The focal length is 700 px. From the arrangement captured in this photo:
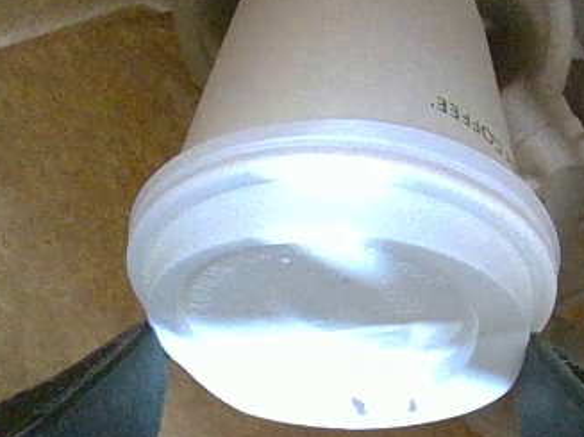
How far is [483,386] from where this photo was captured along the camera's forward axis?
139 millimetres

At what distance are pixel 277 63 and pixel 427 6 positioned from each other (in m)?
0.04

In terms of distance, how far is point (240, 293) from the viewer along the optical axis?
0.13 metres

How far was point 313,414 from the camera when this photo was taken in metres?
0.15

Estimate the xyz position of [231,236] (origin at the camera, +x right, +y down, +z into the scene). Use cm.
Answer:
(-1.0, 0.3, 11.9)

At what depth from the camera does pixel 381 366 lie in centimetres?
13.7

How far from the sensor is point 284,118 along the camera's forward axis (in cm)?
12.8

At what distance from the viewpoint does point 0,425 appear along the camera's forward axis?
95mm

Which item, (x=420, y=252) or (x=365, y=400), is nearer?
(x=420, y=252)

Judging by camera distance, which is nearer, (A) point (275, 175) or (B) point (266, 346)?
(A) point (275, 175)

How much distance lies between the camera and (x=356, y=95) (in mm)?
131

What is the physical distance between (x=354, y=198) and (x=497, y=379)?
0.176 feet

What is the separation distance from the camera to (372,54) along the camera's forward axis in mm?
142

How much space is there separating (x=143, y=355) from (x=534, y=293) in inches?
2.94

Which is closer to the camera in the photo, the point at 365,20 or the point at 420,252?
the point at 420,252

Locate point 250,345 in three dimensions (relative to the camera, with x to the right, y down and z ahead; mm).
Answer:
(-8, 25, 138)

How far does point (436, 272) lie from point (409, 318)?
0.043 feet

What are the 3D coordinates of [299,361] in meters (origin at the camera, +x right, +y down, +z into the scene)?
(0.002, 0.029, 0.139)

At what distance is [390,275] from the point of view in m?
0.12

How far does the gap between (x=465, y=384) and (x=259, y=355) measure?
42 mm
